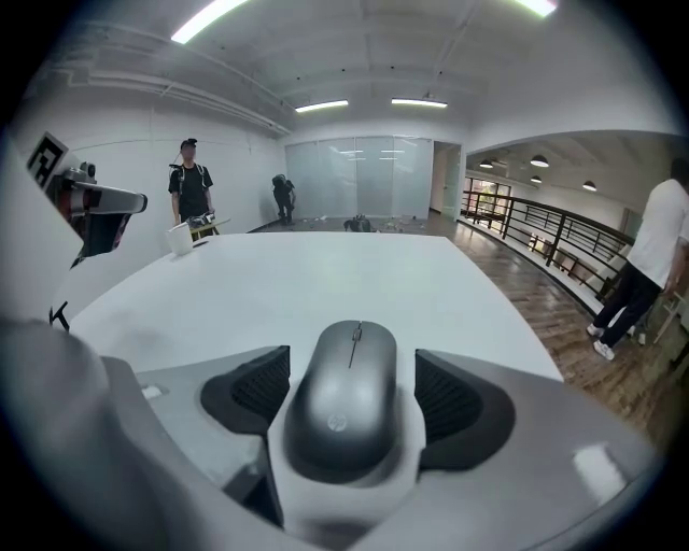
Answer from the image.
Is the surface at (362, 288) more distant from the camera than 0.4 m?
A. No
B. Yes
A
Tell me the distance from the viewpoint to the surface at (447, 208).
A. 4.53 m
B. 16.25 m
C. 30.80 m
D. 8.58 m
A
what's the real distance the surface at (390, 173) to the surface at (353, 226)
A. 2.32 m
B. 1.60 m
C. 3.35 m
A
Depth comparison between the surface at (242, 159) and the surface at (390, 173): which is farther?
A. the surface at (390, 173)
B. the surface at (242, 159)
A
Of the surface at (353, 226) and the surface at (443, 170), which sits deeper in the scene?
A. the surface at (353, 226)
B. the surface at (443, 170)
B
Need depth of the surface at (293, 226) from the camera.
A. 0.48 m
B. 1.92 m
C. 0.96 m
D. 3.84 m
D
